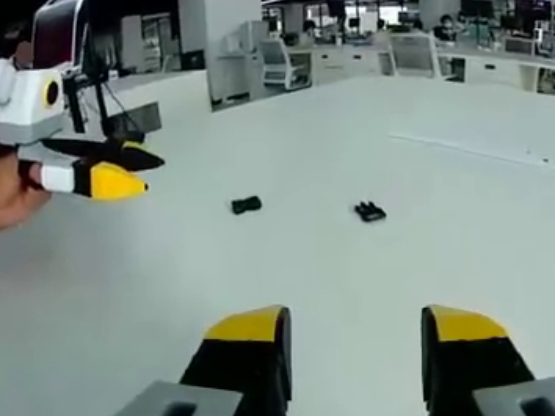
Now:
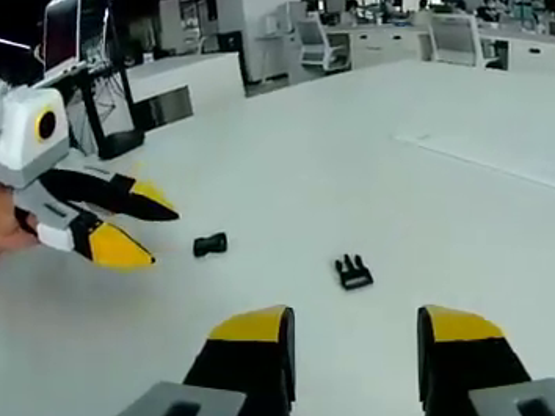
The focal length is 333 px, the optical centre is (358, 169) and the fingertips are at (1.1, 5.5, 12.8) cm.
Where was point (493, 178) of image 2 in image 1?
[463, 156]
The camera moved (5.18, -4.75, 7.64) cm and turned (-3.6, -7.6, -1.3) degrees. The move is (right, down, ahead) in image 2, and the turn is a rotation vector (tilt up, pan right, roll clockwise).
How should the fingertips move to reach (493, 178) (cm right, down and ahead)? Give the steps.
In image 1: (463, 156)
Lens distortion: small
Corrected for the turn = (463, 156) rotated by (3.6, 7.6, 1.3) degrees = (515, 137)
Disparity in y = 137 - 178 = -41 px
Pixels from centre = 137 - 169 = -32 px
Depth = (focal length · move down - pixels from centre · move ahead) / disparity = (333 · (-4.75) - (-32) · 7.64) / (-41) = (-1581.75 - (-244.48)) / (-41) = -1337.27 / (-41) = 32.6 cm
Right of the camera ≈ 14.0 cm
Down from the camera ≈ 0.9 cm
Offset = (right, down, depth) - fingertips = (14.0, 0.9, 32.6) - (1.1, 5.5, 12.8) = (12.9, -4.6, 19.8) cm
Would the fingertips close on that exact spot? no
